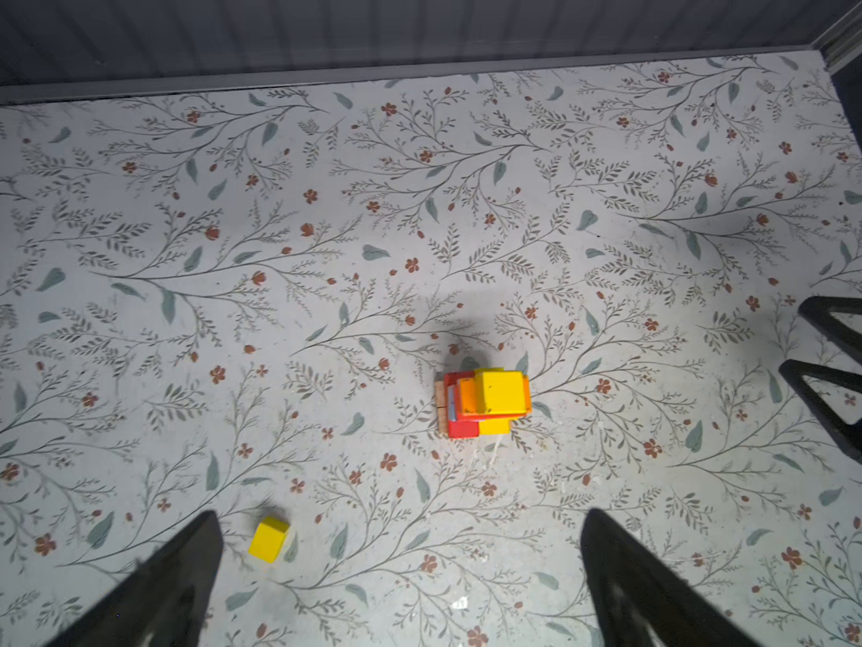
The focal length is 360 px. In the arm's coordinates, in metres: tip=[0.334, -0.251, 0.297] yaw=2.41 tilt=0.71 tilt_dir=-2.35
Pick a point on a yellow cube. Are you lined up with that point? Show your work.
Yellow cube: pixel (502, 387)
Where the gripper would land if it went straight down: (385, 449)
Gap right in the picture ≈ 0.087 m
Gap up in the picture ≈ 0.048 m
Picture right, in the arm's axes = (cos(yaw), sin(yaw)) = (cos(2.41), sin(2.41)) = (-0.744, 0.668)
Picture up, in the arm's axes = (-sin(yaw), cos(yaw)) = (-0.668, -0.744)
Move = gap right × picture right + gap up × picture up = 0.087 × (-0.744, 0.668) + 0.048 × (-0.668, -0.744) = (-0.097, 0.022) m
Target = tip + move = (0.334, -0.251) + (-0.097, 0.022) = (0.237, -0.229) m
Length of the move = √((-0.097)² + 0.022²) = 0.099 m
Lined up (within 0.02 m)? 0.099 ≥ 0.02, so no
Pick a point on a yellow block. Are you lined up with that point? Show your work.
Yellow block: pixel (272, 529)
Where the gripper would land if it went straight down: (385, 449)
Gap right in the picture ≈ -0.103 m
Gap up in the picture ≈ -0.063 m
Picture right, in the arm's axes = (cos(yaw), sin(yaw)) = (cos(2.41), sin(2.41)) = (-0.744, 0.668)
Picture up, in the arm's axes = (-sin(yaw), cos(yaw)) = (-0.668, -0.744)
Move = gap right × picture right + gap up × picture up = -0.103 × (-0.744, 0.668) + (-0.063) × (-0.668, -0.744) = (0.119, -0.022) m
Target = tip + move = (0.334, -0.251) + (0.119, -0.022) = (0.453, -0.273) m
Length of the move = √(0.119² + (-0.022)²) = 0.121 m
Lined up (within 0.02 m)? 0.121 ≥ 0.02, so no
